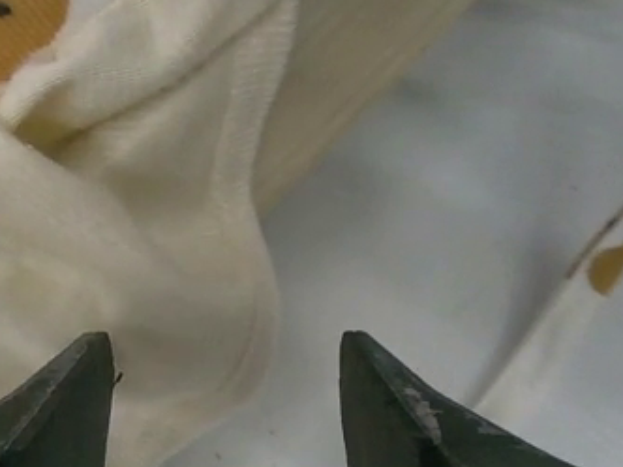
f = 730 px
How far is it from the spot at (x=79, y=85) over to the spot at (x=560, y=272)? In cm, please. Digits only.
15.4
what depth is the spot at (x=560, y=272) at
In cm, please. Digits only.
22.3
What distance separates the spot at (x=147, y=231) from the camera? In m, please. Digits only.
0.139
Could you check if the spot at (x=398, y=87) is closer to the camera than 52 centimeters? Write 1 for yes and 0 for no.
1
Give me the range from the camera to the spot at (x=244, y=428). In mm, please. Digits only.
241
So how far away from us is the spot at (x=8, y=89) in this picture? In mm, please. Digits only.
126
